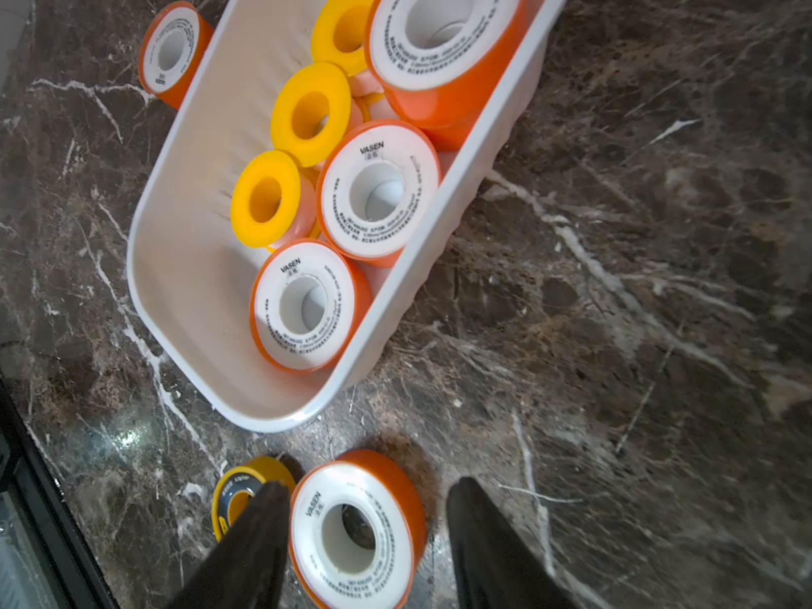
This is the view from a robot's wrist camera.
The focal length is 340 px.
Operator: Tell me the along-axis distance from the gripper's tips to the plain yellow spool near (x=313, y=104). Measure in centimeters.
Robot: 17.4 cm
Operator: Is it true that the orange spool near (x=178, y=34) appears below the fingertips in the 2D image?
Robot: no
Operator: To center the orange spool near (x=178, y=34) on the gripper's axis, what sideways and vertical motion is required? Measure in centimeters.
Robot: left 15.6 cm / up 14.5 cm
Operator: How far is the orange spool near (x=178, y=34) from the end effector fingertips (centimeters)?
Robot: 34.6 cm
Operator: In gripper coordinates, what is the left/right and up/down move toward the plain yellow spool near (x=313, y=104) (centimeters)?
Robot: left 3.5 cm / up 9.5 cm
